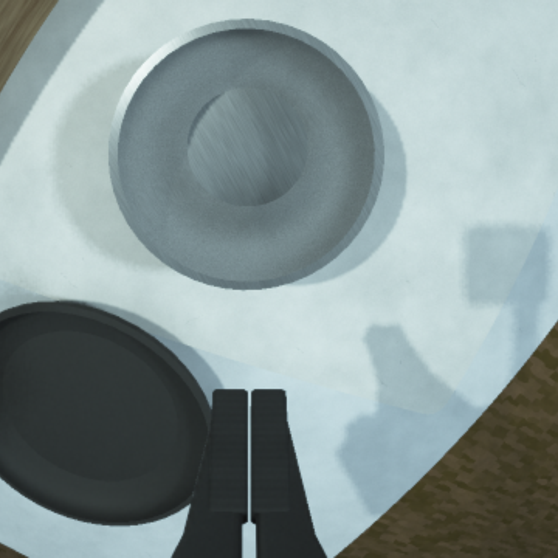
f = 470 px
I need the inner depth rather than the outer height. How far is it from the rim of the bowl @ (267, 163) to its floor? approximately 2 in
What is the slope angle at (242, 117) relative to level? approximately 0 deg
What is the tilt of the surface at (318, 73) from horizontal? approximately 72 deg
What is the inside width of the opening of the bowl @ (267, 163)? approximately 4 in
